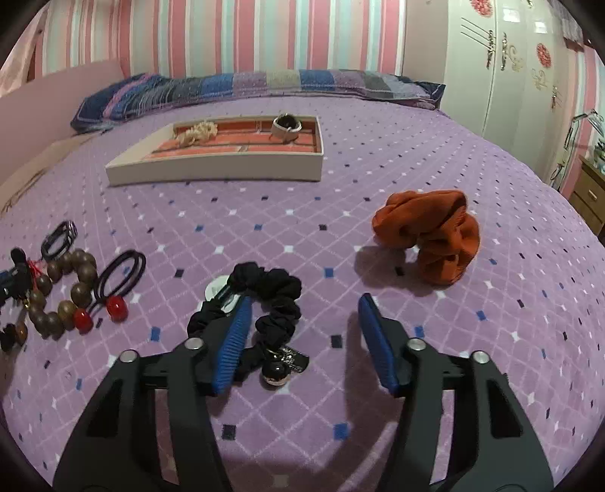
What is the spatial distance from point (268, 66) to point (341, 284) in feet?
5.787

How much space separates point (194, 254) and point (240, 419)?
0.400 feet

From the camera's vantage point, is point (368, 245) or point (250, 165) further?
point (250, 165)

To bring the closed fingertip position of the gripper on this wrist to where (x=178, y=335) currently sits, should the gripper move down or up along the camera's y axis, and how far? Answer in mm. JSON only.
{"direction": "down", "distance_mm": 18}

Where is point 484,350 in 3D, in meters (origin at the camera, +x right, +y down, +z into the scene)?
(0.116, 0.069, 0.102)

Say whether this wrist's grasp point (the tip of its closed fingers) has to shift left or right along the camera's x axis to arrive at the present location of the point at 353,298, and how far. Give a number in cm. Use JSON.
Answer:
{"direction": "right", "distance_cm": 3.1}

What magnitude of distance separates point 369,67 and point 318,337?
6.188 ft

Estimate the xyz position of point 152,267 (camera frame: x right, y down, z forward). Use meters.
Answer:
(-0.114, 0.020, 0.152)

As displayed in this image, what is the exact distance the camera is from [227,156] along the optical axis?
0.823 feet

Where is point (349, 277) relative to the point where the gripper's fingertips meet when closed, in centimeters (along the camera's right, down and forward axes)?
(3.1, -1.2, 2.5)

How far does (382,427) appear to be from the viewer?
0.080 metres

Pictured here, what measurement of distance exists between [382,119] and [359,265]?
0.602 meters

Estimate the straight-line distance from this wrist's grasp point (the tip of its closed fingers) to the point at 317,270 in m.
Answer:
0.034

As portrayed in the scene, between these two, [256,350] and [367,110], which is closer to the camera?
[256,350]

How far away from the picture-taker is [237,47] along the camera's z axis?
1202 millimetres

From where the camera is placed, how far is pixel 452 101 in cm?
96.9

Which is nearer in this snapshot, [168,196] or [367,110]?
[168,196]

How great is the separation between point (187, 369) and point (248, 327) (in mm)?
48

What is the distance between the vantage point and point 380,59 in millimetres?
1291

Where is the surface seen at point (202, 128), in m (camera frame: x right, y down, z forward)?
(-0.197, -0.221, 0.393)

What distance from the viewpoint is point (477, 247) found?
14.5cm

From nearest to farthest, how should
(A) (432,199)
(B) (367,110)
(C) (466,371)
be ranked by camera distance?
(C) (466,371) → (A) (432,199) → (B) (367,110)

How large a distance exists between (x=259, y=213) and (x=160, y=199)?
130 mm

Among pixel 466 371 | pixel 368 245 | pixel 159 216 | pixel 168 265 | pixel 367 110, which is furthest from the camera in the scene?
pixel 367 110

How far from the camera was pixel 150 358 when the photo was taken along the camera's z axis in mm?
66

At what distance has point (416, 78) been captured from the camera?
116.5 centimetres

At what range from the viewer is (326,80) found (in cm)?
93.8
